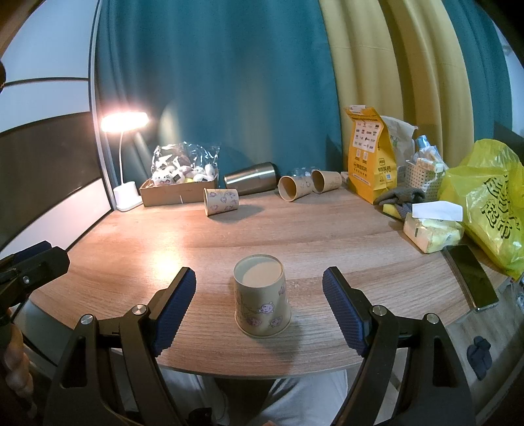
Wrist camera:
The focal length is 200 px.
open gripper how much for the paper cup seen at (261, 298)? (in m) Close to 0.055 meters.
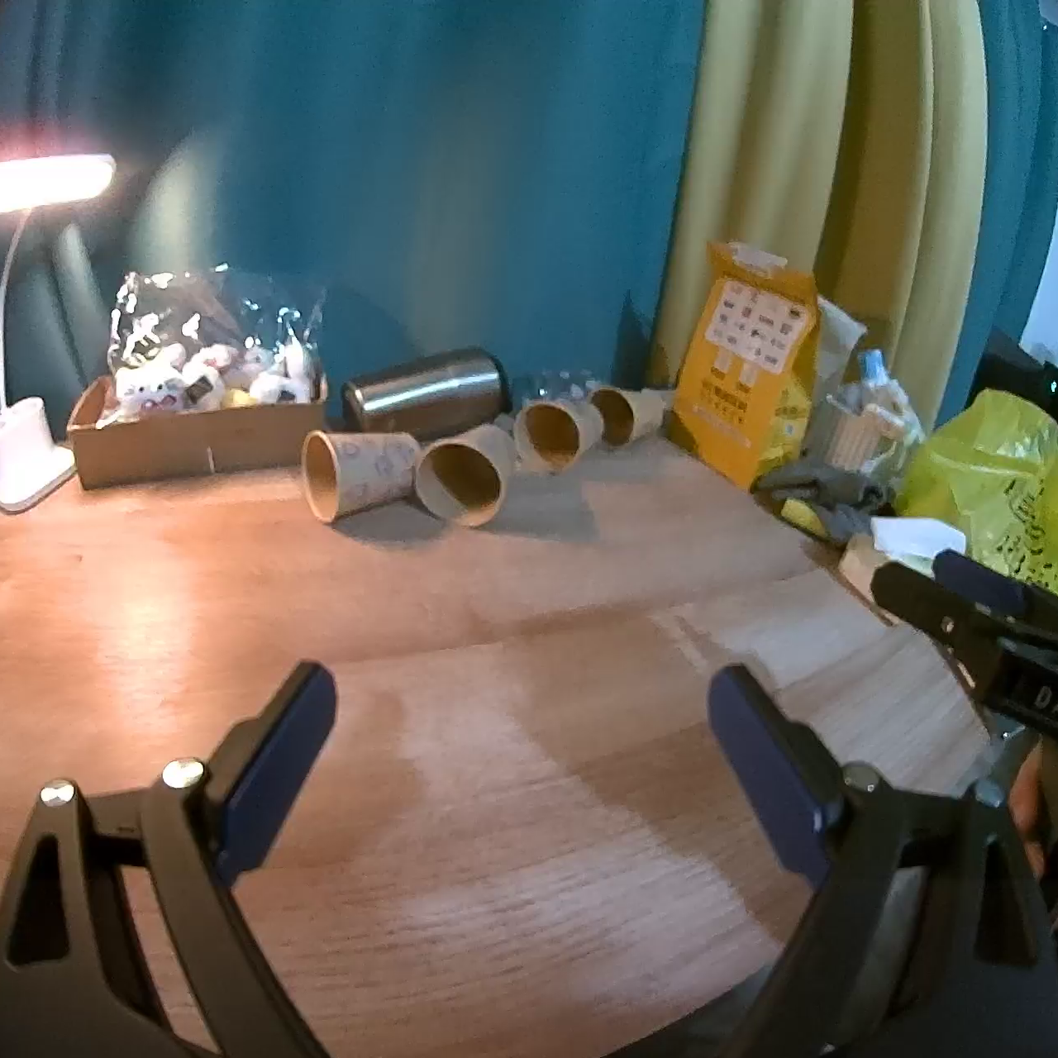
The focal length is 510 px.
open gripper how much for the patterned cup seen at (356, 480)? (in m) Close to 0.059 meters.
